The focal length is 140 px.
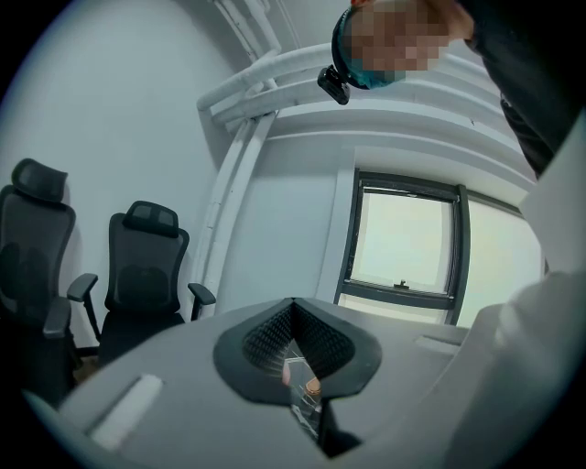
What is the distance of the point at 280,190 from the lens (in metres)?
0.935

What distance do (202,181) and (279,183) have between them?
0.684 meters

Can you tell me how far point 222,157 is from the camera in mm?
1155

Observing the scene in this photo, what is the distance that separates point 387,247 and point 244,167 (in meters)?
1.157

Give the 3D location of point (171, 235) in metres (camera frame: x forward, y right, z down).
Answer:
(0.742, -0.802, 0.031)

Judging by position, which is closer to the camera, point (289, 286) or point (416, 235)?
point (289, 286)

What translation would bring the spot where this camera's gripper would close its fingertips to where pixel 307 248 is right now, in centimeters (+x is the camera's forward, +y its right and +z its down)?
(67.0, 7.5, 4.7)

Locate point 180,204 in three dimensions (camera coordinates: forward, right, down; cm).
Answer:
(87.8, -85.7, -20.3)

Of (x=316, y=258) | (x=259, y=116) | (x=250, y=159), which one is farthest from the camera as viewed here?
(x=259, y=116)

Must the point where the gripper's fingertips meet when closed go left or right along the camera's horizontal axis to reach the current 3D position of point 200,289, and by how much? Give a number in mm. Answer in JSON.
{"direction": "left", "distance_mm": 507}

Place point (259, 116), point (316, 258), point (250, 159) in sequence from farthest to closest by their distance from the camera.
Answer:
point (259, 116) → point (250, 159) → point (316, 258)

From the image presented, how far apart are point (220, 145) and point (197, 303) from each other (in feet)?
4.320

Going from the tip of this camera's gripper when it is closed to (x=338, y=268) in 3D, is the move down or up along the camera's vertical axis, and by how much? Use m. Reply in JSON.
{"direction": "down", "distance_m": 0.142}

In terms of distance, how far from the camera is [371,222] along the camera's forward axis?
0.999m

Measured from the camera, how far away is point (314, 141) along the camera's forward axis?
0.926 meters

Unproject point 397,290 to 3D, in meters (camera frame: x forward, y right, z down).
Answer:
(0.776, 0.728, 0.414)

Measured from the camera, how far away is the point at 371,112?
0.688 m

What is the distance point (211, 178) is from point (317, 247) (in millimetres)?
1089

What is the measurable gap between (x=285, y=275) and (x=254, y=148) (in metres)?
0.839

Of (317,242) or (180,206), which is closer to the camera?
(317,242)

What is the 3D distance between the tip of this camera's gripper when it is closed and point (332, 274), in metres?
0.631

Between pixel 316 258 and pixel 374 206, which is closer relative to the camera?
pixel 316 258

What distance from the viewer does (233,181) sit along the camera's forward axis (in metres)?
0.797

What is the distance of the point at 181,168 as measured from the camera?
0.830 m

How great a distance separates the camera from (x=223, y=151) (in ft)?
3.766

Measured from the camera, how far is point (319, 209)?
80.5 centimetres

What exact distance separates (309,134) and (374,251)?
104.4 centimetres
